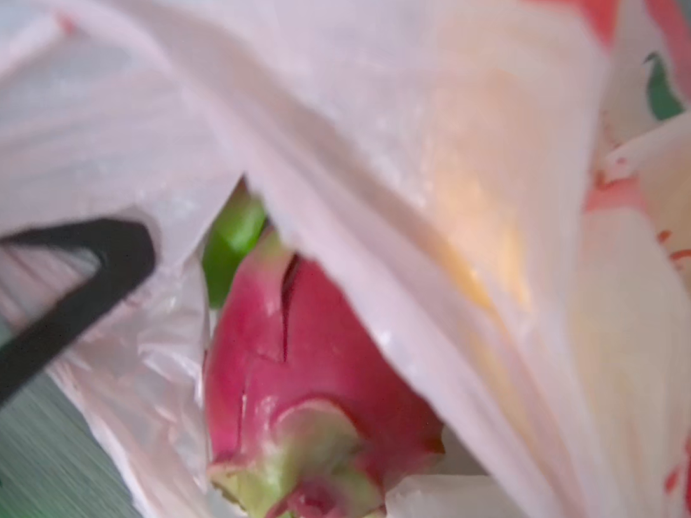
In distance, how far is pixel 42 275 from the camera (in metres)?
0.12

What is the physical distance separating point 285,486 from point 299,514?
0.01 meters

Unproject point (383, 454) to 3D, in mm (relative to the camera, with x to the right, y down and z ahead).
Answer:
(10, 51, 111)

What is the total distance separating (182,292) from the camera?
14.7 centimetres

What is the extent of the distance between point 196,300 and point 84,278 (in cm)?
3.2

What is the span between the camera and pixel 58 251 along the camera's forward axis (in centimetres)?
12.7

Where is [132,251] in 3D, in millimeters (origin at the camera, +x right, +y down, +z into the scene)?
(-64, -1, 135)

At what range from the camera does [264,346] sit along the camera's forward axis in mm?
112

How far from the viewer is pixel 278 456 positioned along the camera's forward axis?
0.11 meters

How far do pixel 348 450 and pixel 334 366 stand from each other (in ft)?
0.07

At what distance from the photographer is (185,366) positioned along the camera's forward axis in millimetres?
150

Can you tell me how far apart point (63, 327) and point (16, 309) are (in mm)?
12

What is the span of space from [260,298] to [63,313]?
0.06 m

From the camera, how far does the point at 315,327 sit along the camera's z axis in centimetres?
10.9

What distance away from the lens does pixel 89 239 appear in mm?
126

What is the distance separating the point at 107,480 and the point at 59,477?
2.8cm

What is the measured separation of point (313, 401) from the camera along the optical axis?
4.17 inches

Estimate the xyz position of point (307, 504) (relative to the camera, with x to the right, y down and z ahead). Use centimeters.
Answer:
(-1.0, 6.2, 11.0)
